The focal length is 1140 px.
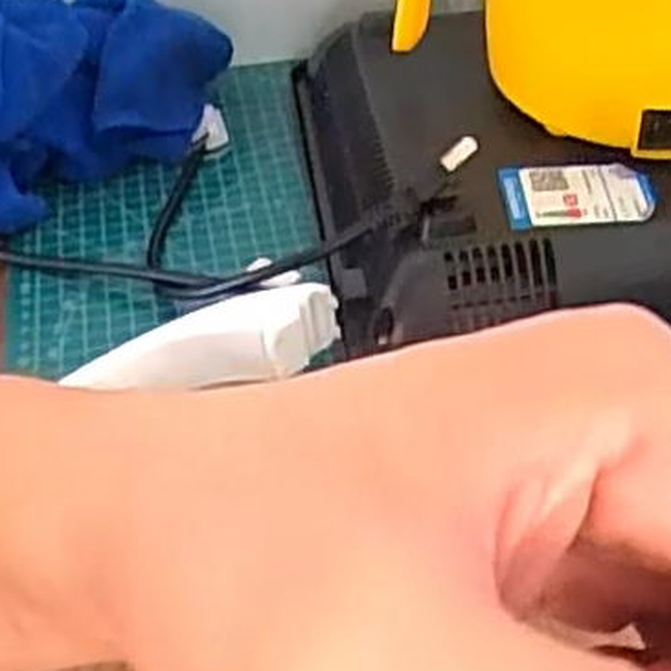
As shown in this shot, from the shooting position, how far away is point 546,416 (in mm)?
148

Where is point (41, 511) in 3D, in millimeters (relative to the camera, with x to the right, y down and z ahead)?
(-44, 27, 185)

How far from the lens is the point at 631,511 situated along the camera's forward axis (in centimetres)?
14.8

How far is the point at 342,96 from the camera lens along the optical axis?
2.054 feet

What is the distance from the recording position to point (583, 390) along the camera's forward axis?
0.148 m

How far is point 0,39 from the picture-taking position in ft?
1.894

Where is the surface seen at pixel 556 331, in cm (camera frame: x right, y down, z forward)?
(3.1, -0.1, 15.7)

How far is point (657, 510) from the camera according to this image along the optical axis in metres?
0.146

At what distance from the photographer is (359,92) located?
2.027 ft

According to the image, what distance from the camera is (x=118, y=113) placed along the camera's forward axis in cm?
58.6

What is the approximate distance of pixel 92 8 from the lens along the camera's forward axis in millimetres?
608

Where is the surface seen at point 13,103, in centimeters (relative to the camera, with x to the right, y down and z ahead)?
(-15.5, -11.4, 57.3)
